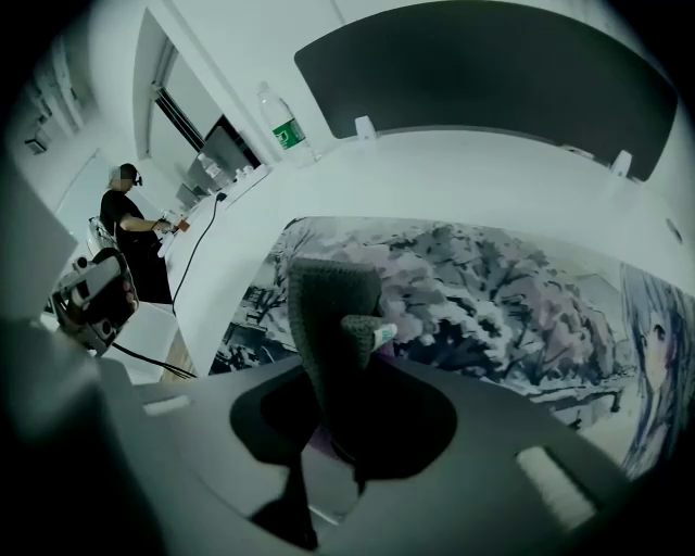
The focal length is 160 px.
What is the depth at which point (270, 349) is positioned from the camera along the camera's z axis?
156 mm

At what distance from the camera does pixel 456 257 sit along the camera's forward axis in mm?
131

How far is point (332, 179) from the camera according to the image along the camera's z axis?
0.283 meters

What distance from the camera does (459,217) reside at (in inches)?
5.87

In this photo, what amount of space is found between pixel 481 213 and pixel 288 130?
1.304 ft

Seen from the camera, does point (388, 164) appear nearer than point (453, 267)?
No

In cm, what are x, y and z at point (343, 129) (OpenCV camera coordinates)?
(-1.1, -35.2, 33.1)

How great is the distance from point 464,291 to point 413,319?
48 millimetres

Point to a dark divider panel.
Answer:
(488, 64)

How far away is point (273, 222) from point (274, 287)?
152mm

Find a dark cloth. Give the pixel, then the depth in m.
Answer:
[331, 314], 0.074 m

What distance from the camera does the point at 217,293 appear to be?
248mm

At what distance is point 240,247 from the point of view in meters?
0.293

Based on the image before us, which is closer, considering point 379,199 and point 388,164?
point 379,199

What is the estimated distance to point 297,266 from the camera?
0.069 m

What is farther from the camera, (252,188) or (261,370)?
(252,188)

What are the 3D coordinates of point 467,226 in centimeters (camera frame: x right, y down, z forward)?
(12.0, -4.6, 14.1)

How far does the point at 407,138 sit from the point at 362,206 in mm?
230

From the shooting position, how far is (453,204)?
0.160 meters
